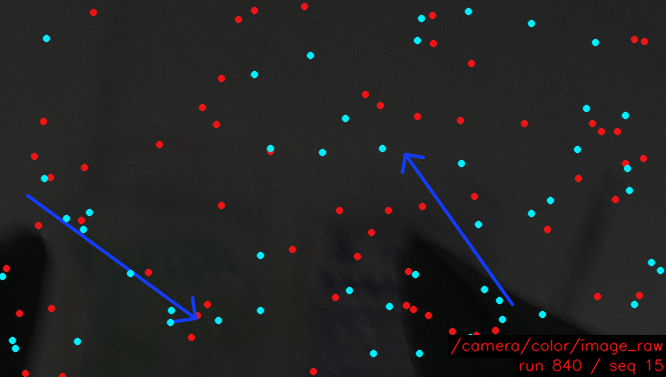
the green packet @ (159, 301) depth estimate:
30.9 centimeters.
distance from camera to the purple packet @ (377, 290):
32.9 centimeters.
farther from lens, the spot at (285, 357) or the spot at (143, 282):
The spot at (285, 357).
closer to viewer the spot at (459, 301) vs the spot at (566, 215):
The spot at (459, 301).
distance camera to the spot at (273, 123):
31.6 centimeters.
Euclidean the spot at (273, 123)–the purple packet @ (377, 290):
8.6 centimeters.
